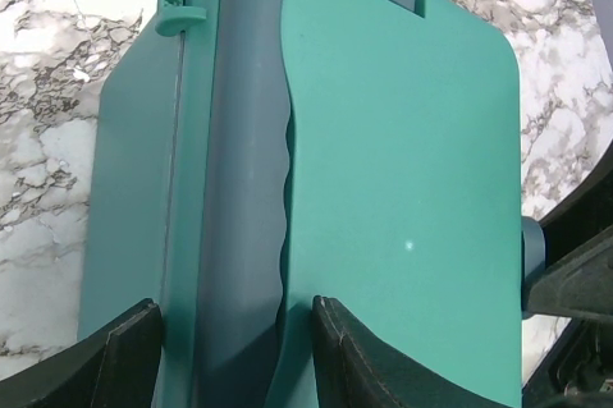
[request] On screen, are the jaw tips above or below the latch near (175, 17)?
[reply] Below.
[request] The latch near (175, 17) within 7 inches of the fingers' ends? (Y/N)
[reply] Y.
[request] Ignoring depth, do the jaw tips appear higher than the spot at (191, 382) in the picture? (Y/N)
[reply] Y.
